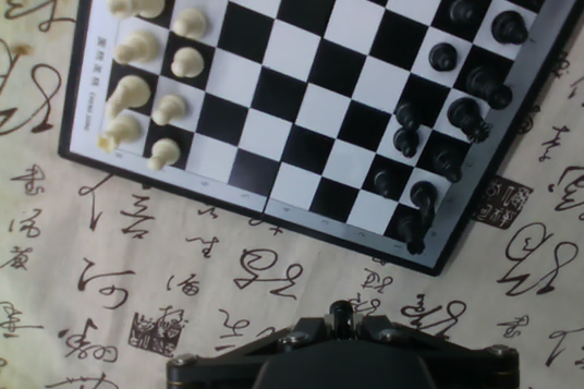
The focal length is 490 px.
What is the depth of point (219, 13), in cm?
22.8
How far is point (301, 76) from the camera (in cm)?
24.1
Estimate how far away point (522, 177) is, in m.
0.278
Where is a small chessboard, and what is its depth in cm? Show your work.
Pixel: (308, 106)
Opposite edges: (61, 135), (511, 135)
Apparent size = 511 - 61 = 450 px
Actual size ≈ 23.1 cm
Depth = focal length × actual size / apparent size = 490 × 23.1 / 450 = 25.2 cm
